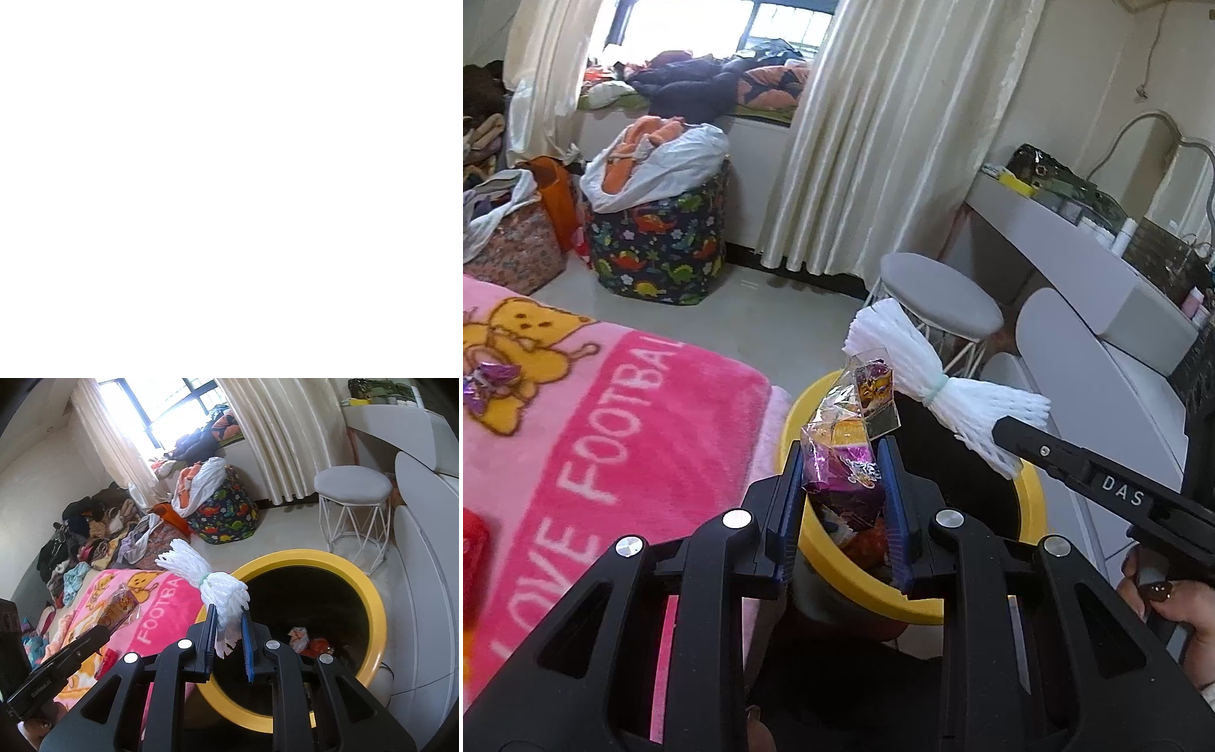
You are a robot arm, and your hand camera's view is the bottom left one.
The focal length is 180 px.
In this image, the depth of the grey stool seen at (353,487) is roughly 469 millimeters.
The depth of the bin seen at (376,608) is 153 millimeters.
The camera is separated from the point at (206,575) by 160 millimeters.
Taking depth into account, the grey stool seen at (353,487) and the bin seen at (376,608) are 534 millimeters apart.
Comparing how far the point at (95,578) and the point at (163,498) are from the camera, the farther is the point at (163,498).
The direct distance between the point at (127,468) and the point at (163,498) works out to 520 millimeters.
